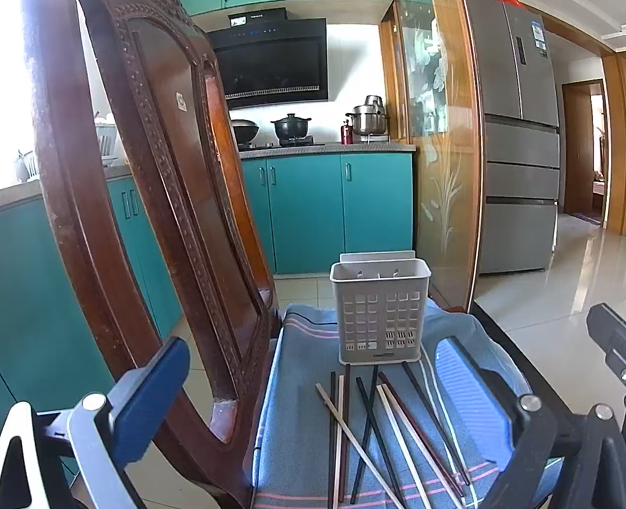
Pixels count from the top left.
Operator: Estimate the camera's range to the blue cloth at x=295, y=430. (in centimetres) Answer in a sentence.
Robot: It's roughly 33.0 centimeters from the lens.
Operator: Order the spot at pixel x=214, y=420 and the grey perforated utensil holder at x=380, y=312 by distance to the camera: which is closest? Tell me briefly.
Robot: The spot at pixel x=214, y=420.
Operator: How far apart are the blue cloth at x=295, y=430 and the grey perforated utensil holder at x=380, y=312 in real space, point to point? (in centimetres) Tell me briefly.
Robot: About 20.2 centimeters.
